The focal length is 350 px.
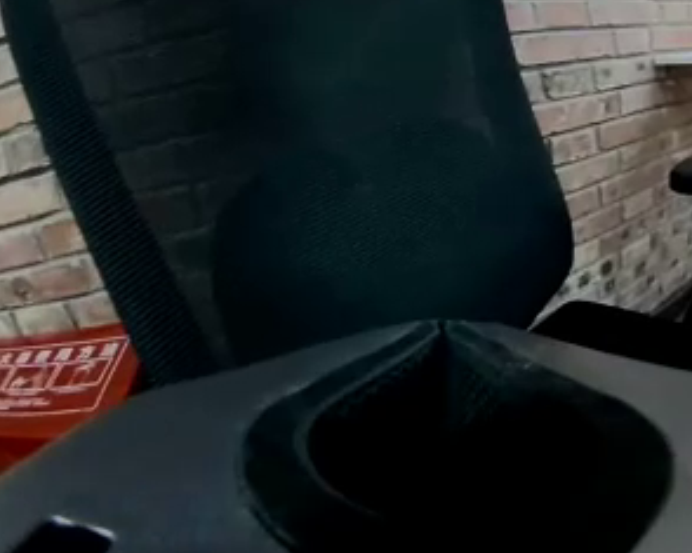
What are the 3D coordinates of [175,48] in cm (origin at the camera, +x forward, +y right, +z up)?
(25.2, -15.4, 17.4)

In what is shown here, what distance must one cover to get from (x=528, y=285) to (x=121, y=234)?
1.346ft

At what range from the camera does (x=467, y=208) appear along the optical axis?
1.164ft

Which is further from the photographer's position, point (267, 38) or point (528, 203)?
point (528, 203)

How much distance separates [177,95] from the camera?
0.262 m

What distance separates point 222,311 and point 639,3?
895 millimetres

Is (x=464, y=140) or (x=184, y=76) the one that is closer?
(x=184, y=76)

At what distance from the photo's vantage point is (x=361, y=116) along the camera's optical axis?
1.018 feet

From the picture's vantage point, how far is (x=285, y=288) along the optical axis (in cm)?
30.9

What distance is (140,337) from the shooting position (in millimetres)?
242

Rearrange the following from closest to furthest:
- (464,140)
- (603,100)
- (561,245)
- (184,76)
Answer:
(184,76) < (464,140) < (561,245) < (603,100)

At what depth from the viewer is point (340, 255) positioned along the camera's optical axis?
1.051 ft

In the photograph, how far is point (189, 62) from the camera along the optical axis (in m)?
0.259

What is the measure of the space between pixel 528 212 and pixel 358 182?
0.212m

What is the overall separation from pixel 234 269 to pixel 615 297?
88.4 centimetres

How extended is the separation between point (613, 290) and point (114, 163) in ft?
3.173

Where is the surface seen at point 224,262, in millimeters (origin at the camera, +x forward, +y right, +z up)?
(290, -95, 8)

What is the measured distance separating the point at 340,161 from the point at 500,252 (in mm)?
206

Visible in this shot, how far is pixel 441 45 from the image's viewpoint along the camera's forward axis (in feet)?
1.062

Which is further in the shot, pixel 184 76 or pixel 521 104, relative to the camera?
pixel 521 104

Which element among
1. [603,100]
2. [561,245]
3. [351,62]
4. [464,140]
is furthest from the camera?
[603,100]

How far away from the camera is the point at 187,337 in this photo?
0.267 m

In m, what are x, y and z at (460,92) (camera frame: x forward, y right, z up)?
(0.338, 0.121, 0.199)
